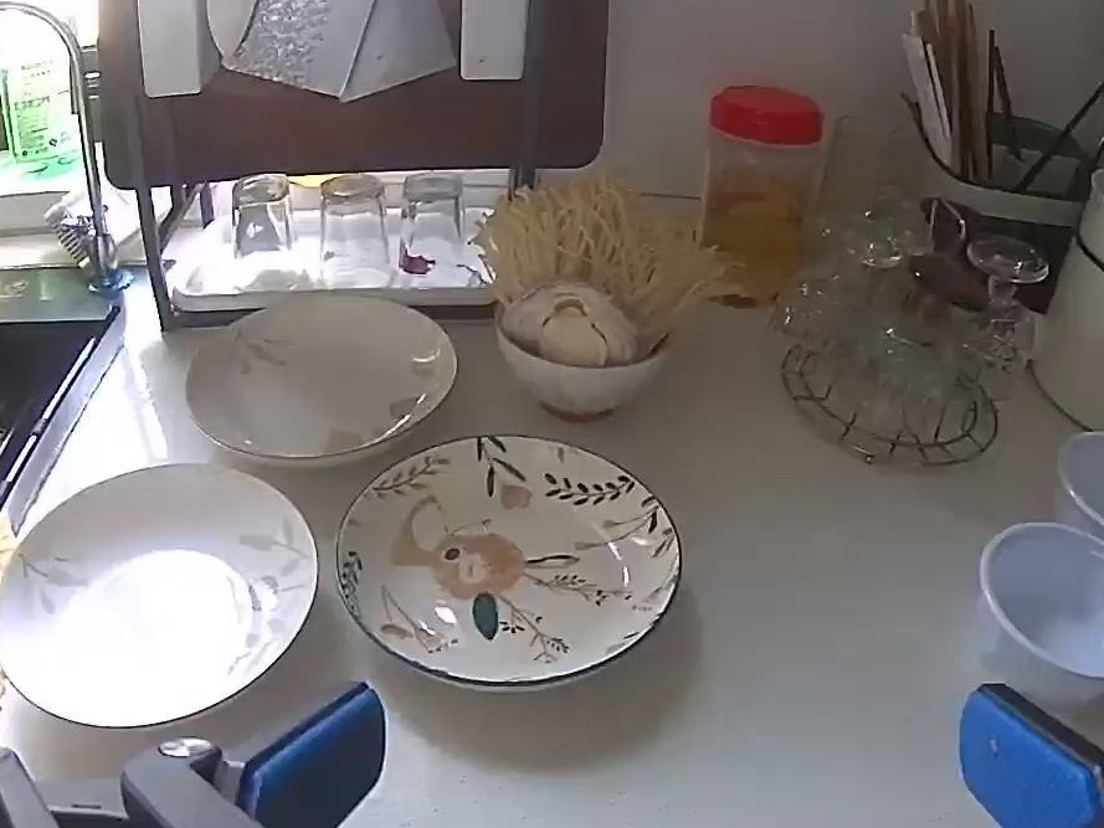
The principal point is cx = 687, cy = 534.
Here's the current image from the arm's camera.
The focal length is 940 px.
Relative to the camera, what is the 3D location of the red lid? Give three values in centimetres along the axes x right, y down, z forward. (6.8, -27.8, 68.5)
